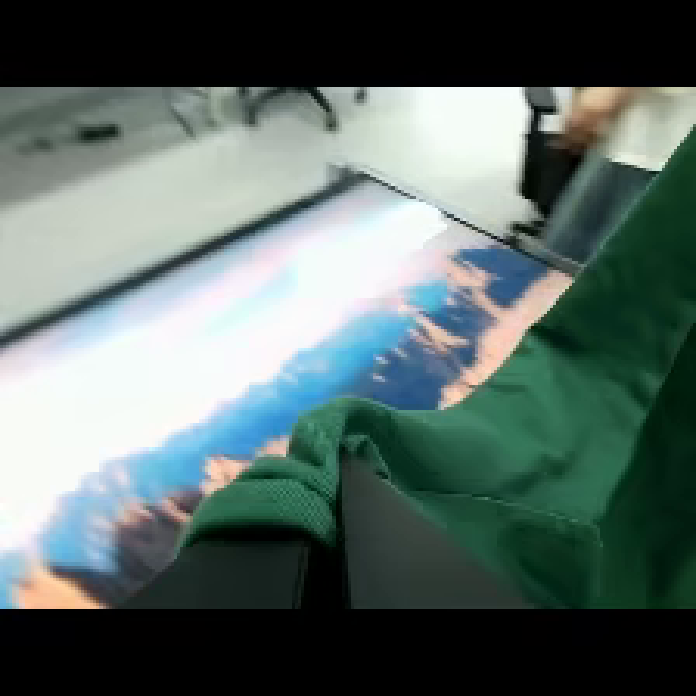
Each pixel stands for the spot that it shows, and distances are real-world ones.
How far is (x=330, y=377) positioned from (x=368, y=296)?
0.650 feet

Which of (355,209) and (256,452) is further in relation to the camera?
(355,209)

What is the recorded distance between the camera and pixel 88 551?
2.640 feet

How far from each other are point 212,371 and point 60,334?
23.6 centimetres

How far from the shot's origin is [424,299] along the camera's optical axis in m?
1.175

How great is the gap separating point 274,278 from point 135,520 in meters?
0.497

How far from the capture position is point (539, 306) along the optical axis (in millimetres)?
1176

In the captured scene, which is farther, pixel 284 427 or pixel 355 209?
pixel 355 209

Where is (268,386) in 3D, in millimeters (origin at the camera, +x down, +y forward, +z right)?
(37, 1011, -75)

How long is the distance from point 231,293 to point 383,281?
0.246 metres

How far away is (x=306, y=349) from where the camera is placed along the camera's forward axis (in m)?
1.072

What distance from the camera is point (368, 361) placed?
3.474ft

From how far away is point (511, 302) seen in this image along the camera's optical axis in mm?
1180

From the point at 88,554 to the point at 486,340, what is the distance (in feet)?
2.058

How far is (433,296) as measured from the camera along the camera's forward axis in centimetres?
118.1

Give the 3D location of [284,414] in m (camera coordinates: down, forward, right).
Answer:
(0.072, 0.976, -0.052)

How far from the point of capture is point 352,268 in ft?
4.040

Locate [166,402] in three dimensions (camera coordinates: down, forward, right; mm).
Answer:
(56, 978, -207)

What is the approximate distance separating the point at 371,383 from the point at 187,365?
0.837ft

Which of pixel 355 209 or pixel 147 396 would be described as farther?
pixel 355 209

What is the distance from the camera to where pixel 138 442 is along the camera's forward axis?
36.48 inches
